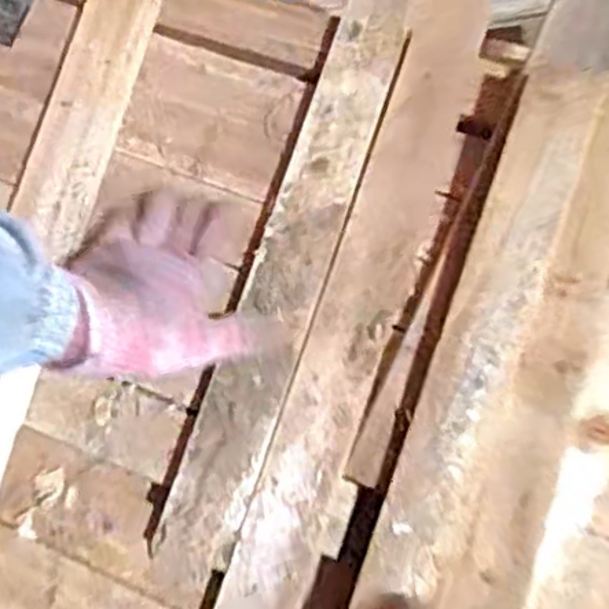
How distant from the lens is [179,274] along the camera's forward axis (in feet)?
1.625

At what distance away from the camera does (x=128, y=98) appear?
1.981 feet

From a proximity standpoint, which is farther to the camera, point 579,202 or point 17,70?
point 17,70

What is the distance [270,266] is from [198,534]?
186mm

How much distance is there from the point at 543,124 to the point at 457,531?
279 millimetres

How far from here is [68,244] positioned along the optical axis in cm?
57.0

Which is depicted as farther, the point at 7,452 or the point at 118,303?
the point at 7,452

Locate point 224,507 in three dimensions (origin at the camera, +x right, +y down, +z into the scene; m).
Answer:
(-0.052, 0.132, 0.532)

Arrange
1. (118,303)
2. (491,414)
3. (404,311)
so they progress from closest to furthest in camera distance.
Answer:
(118,303), (491,414), (404,311)

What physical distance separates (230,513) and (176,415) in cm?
7.7

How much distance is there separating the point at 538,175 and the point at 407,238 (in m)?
0.098

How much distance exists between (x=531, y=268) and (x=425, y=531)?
0.596 feet

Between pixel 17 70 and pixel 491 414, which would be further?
pixel 17 70

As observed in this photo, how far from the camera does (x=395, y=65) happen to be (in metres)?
0.603

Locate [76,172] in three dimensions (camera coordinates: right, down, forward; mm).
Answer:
(-165, -95, 577)

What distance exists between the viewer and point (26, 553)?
537mm

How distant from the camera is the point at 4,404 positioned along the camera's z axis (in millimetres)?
550

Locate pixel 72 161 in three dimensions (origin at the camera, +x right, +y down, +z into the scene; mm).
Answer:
(-168, -103, 578)

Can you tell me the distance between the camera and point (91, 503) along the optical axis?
21.42 inches

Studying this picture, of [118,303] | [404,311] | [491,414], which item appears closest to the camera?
[118,303]

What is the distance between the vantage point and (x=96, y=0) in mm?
614

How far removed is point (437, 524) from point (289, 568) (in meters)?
0.099

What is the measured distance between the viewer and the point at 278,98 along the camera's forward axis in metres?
0.618
